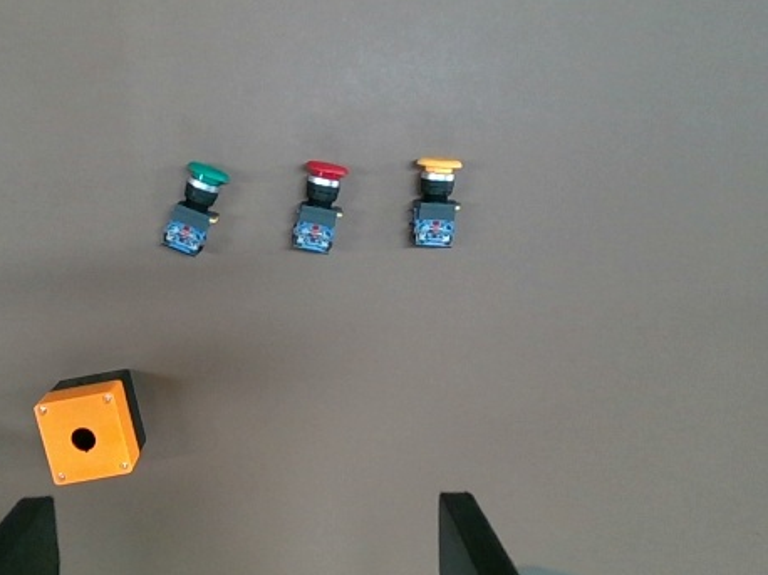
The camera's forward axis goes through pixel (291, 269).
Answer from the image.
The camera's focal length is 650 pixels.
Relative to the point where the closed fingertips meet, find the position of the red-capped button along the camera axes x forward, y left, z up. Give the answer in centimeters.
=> (40.6, -4.2, 14.7)
